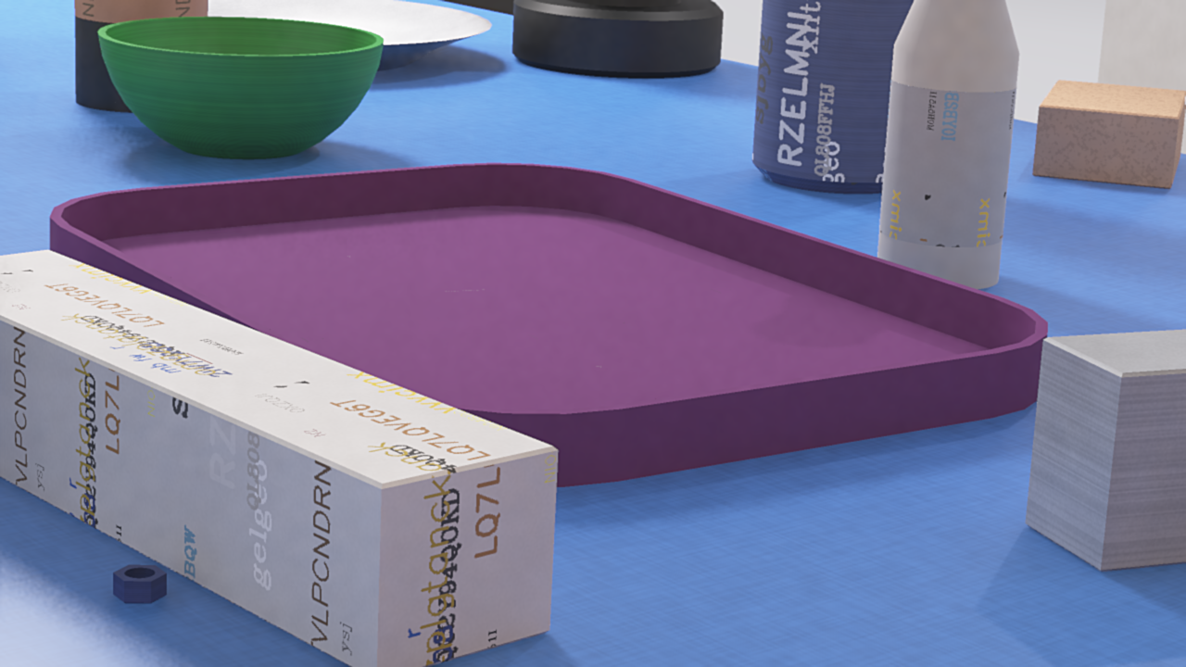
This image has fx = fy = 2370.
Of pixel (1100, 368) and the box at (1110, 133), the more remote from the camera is the box at (1110, 133).
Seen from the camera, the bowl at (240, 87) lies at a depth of 933 millimetres.
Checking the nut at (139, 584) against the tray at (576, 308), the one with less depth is the nut.
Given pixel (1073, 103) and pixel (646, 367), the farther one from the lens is pixel (1073, 103).
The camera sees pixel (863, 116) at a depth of 947 millimetres.
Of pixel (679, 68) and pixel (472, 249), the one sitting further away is pixel (679, 68).
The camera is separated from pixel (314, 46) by 1032 millimetres.
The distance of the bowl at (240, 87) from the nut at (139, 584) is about 468 millimetres.
